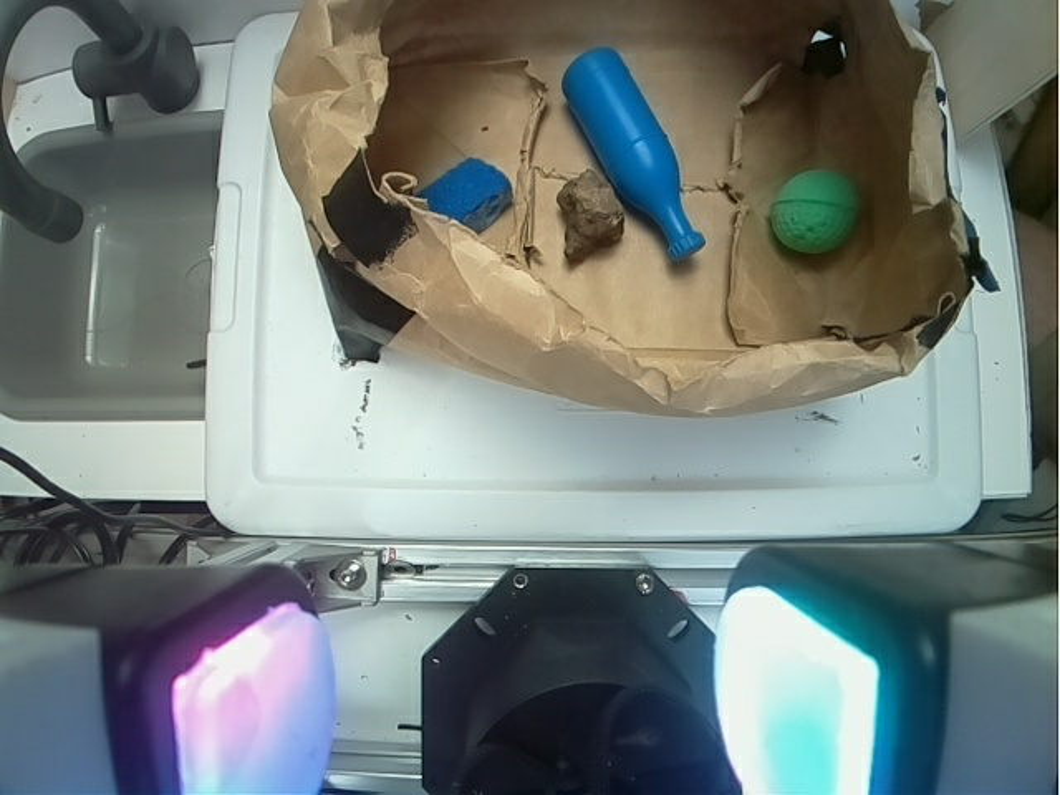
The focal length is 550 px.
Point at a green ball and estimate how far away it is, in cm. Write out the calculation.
Position in the image: (815, 211)
Edge pixels: (769, 212), (858, 212)
Size in the image = 858 - 769 = 89 px
Actual size ≈ 4.0 cm
Distance = focal length * actual size / size in the image = 550 * 4.0 / 89 = 24.7 cm
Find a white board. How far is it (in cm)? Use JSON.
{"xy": [580, 448], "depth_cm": 27.6}
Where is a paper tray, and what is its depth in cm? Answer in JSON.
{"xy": [547, 340], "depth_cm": 16.0}
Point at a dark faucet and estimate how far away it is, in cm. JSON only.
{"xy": [116, 58], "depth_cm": 27.5}
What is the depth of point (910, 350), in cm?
15.4
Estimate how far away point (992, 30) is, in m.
0.240
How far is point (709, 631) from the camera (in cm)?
26.2
